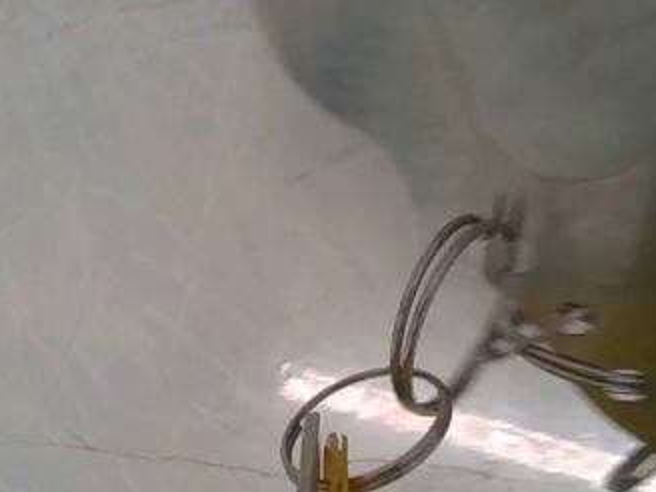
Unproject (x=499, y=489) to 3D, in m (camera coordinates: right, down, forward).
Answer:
(0.029, 0.041, 0.128)

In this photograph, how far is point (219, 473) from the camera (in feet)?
0.52

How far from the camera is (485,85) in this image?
0.11 m

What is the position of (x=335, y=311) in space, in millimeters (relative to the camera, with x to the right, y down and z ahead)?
(1, 11, 132)

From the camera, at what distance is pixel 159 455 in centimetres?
16.5

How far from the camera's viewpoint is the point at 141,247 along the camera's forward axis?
14.8 centimetres

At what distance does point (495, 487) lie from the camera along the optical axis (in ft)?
0.42

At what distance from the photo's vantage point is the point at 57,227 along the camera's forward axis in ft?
0.51

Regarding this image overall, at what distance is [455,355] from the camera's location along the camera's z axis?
0.12 meters

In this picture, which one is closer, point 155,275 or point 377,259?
point 377,259

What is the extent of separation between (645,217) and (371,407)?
0.182 feet

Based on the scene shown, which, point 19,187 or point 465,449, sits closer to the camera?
point 465,449

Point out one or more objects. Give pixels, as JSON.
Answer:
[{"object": "keyring", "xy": [429, 301]}, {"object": "small wire ring", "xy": [367, 377]}]

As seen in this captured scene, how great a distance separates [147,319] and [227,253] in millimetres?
26

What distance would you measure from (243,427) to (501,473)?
0.05m

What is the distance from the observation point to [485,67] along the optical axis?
10.9 centimetres

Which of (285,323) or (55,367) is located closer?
(285,323)
